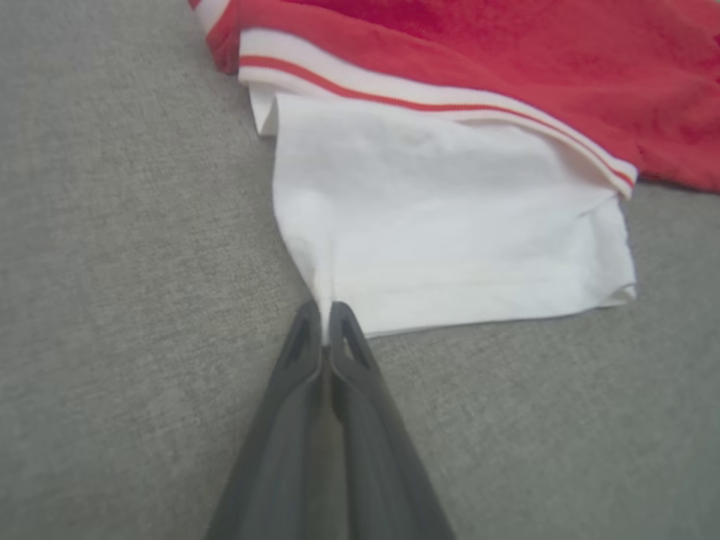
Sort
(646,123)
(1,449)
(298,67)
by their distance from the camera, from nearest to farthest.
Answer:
(1,449) → (298,67) → (646,123)

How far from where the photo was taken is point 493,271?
0.123m

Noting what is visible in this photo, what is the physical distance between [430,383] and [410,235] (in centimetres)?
4.6

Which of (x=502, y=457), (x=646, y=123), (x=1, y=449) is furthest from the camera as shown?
(x=646, y=123)

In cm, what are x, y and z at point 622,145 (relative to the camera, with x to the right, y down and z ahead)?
(10.9, -5.2, 16.0)

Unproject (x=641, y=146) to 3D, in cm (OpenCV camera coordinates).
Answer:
(12.6, -5.5, 17.2)

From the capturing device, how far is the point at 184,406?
0.079 meters

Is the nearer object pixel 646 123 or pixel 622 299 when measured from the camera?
pixel 622 299

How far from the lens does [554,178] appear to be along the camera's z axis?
0.141 m

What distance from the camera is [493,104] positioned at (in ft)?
0.459

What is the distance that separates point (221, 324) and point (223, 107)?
0.079m

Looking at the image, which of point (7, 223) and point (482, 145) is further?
point (482, 145)

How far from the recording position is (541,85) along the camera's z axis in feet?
0.561

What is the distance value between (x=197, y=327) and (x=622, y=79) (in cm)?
22.8

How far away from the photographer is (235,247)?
10.0 centimetres

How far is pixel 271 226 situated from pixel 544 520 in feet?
0.349

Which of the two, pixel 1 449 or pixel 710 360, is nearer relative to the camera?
pixel 1 449

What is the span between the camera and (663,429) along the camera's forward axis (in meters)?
0.116

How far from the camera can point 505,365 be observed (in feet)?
0.362

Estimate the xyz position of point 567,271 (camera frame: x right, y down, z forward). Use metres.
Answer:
(0.072, 0.001, 0.132)

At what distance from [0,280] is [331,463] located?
89mm

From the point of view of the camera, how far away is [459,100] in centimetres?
13.9

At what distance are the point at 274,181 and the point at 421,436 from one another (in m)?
0.081
